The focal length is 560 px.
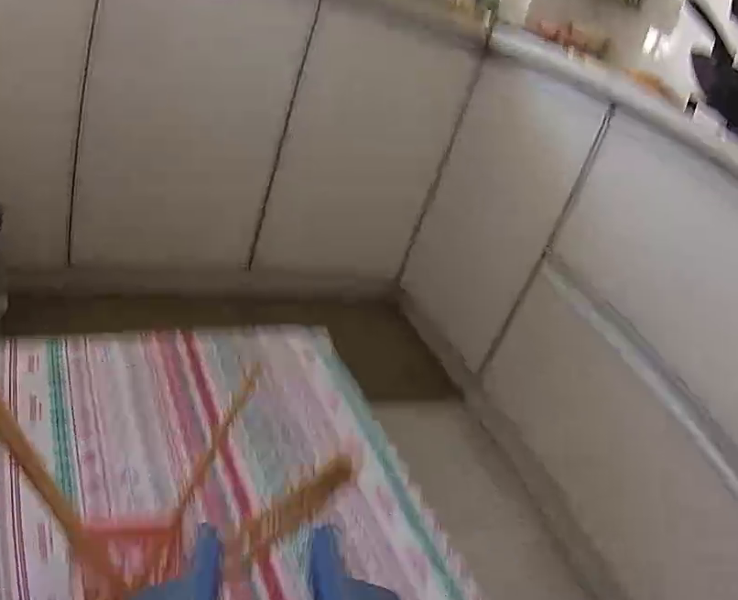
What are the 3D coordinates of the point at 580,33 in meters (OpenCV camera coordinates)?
(0.640, -0.798, 1.454)

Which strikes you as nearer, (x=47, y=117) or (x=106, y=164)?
(x=47, y=117)

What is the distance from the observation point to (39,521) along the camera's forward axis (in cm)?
35.9

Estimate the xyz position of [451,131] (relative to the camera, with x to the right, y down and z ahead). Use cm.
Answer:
(20.1, -39.6, 127.7)

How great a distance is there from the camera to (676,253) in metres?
0.814

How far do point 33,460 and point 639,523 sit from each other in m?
0.904

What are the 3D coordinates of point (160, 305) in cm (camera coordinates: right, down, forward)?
(-45.3, 0.4, 118.3)

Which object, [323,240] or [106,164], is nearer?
[106,164]

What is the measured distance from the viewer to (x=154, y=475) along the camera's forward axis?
443 mm

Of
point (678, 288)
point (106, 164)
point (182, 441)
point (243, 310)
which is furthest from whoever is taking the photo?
point (243, 310)

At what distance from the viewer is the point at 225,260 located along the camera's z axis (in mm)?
1230

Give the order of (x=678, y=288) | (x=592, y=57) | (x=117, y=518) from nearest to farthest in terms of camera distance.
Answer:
(x=117, y=518) → (x=678, y=288) → (x=592, y=57)

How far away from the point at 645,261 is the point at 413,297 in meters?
0.667

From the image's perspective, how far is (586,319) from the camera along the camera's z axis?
0.968m

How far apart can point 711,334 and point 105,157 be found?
108.0 cm

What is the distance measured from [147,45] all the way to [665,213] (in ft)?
2.991

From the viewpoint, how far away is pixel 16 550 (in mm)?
330

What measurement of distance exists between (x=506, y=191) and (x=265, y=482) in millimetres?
866

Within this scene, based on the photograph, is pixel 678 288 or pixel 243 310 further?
pixel 243 310

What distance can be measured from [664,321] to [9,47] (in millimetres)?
1170

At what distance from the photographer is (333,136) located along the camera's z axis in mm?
1167

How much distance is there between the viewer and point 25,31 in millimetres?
764

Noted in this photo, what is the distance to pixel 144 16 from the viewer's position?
2.803 feet
